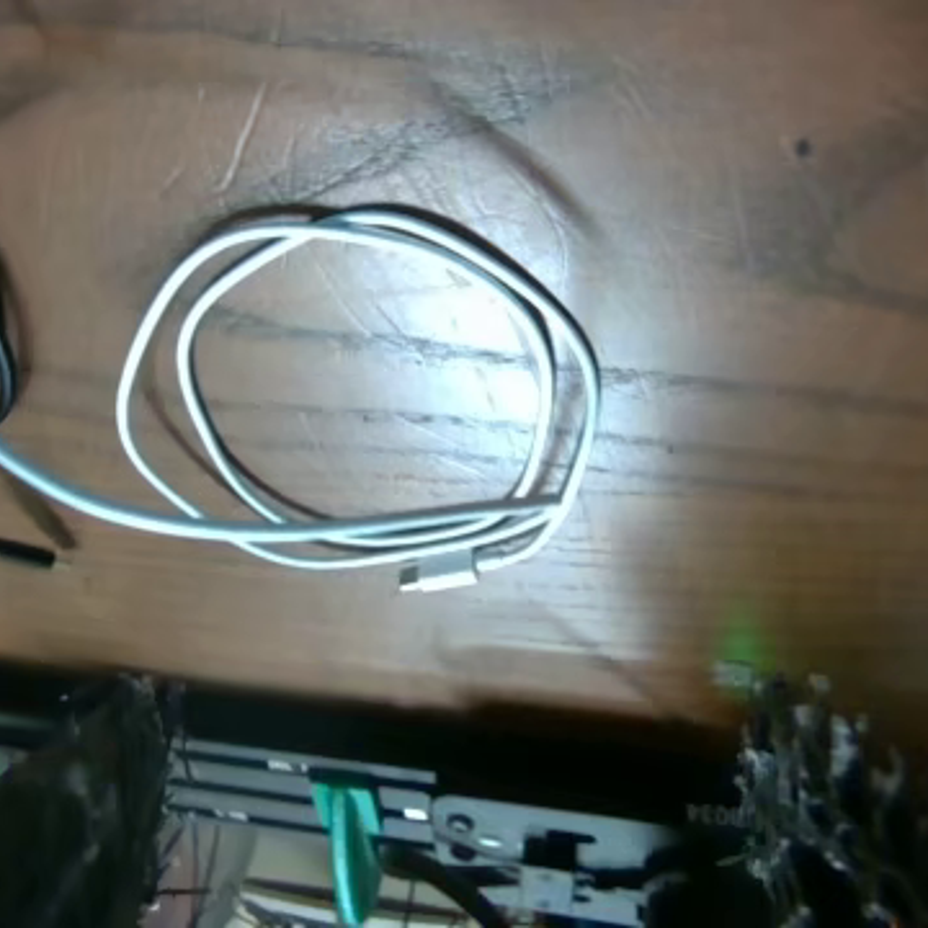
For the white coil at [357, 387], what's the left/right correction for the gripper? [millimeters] Left by 21 millimeters
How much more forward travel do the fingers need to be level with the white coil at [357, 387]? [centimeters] Approximately 12.1 centimeters
